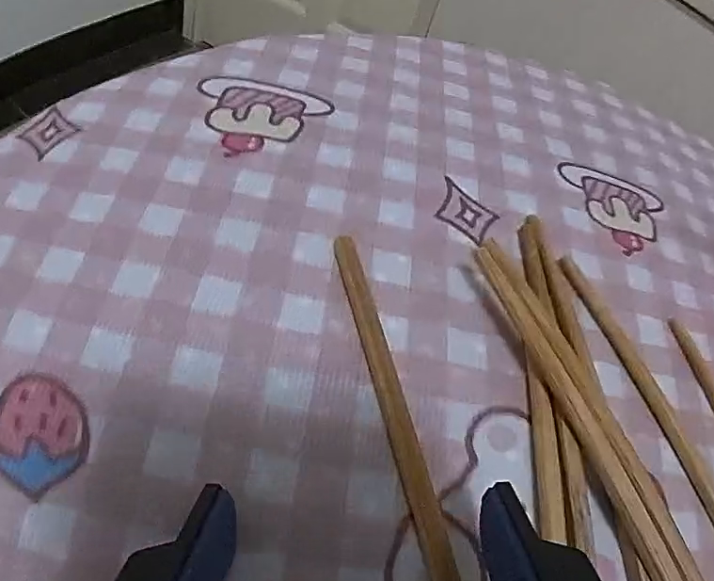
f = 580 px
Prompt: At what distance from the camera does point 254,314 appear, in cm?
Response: About 15.7 centimeters.

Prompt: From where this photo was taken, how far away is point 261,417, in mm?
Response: The camera is 139 millimeters from point 261,417.

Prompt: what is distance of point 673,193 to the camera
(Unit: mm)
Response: About 253 millimeters from the camera.

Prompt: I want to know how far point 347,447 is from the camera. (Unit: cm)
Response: 13.9 centimeters or so.

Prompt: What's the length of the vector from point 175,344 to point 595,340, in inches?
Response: roughly 5.1 inches

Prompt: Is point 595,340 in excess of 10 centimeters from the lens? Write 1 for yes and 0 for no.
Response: 1

